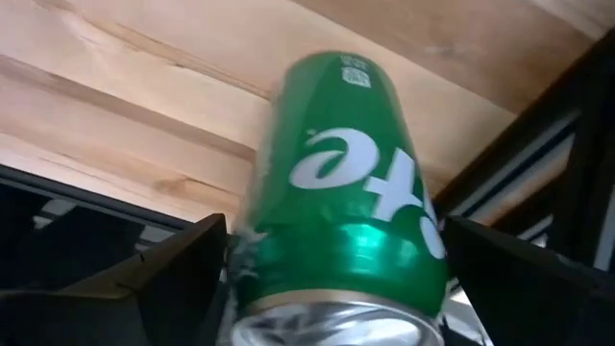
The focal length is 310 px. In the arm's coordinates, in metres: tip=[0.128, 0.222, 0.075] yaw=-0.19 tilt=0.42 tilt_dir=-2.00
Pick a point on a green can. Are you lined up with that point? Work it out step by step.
Green can: at (351, 193)
Spot straight below the gripper: (349, 100)
Error right in the picture ≈ 0.000 m
Error up in the picture ≈ 0.026 m, after correcting for the viewing angle (in raw pixels, the point is below the landing spot)
Picture right, in the arm's axes = (cos(yaw), sin(yaw)) = (cos(-0.19), sin(-0.19)) = (0.982, -0.189)
Picture up, in the arm's axes = (-sin(yaw), cos(yaw)) = (0.189, 0.982)
Move = error right · picture right + error up · picture up = 0.000 · (0.982, -0.189) + 0.026 · (0.189, 0.982) = (0.005, 0.026) m
Goal = tip + move = (0.128, 0.222) + (0.005, 0.026) = (0.133, 0.248) m
Distance to move = √(0.005² + 0.026²) = 0.026 m
Lined up (within 0.02 m)? 0.026 ≥ 0.02, so no
